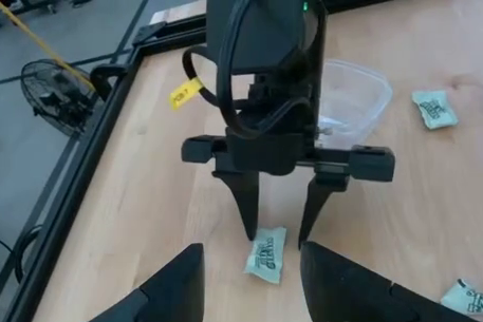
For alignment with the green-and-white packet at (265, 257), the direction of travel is right.
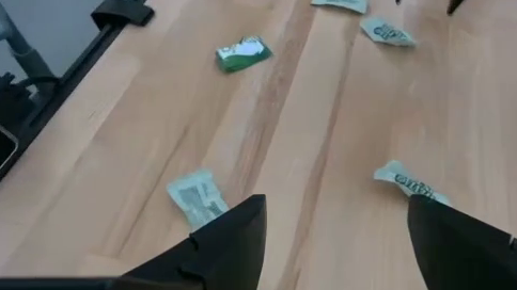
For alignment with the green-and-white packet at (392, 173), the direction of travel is right.
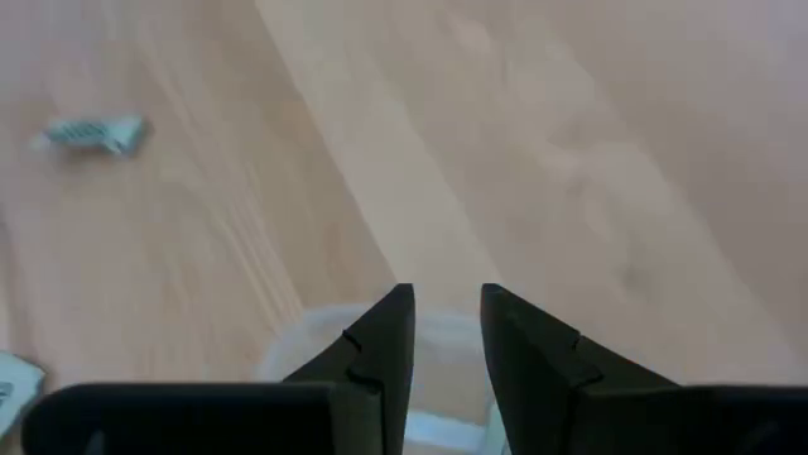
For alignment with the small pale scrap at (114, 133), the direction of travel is left.
